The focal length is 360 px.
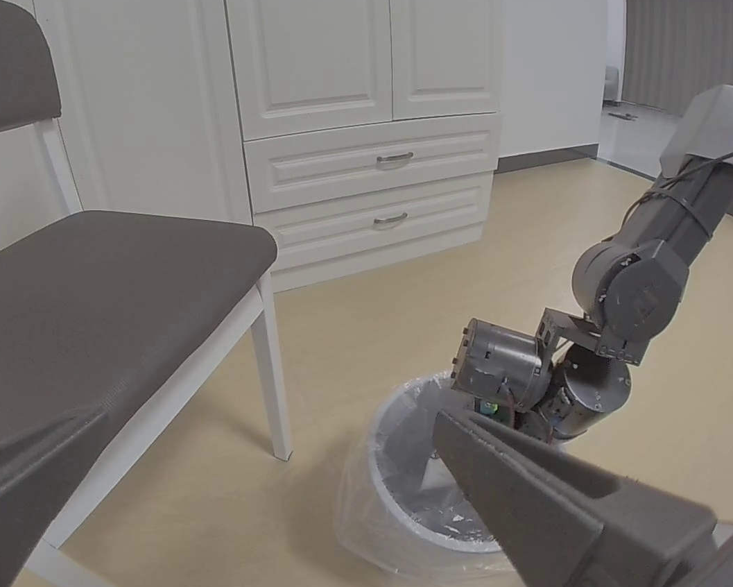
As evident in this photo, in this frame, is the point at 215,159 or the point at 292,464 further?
the point at 215,159

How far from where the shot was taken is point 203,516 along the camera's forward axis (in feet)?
1.649

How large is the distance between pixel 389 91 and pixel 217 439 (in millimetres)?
884

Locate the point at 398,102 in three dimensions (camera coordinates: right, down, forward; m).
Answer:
(0.101, -0.484, 0.863)

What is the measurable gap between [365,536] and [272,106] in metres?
0.798

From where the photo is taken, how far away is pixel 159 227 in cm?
37.9

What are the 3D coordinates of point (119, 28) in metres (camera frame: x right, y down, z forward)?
(-0.461, -0.521, 0.472)

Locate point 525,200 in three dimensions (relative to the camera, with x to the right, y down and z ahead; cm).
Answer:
(75.4, -40.7, 164.0)

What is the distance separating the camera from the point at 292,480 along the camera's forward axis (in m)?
0.582

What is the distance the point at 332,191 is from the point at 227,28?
0.470 meters

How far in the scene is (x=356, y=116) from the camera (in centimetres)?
83.0

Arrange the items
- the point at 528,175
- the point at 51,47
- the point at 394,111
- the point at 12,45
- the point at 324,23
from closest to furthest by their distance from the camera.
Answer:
1. the point at 12,45
2. the point at 51,47
3. the point at 324,23
4. the point at 394,111
5. the point at 528,175

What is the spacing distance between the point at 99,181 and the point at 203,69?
34.5 centimetres

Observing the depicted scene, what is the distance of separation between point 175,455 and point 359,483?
0.402 meters

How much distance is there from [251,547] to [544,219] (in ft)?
4.899

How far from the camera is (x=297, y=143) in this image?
2.586ft

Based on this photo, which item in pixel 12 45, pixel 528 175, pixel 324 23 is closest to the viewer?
pixel 12 45

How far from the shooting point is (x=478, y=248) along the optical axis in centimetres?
126.3

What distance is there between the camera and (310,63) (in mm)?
706

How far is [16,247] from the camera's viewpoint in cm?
31.9

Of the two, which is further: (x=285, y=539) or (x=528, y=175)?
(x=528, y=175)

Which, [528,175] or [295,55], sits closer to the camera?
[295,55]

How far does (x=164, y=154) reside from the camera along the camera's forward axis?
658mm
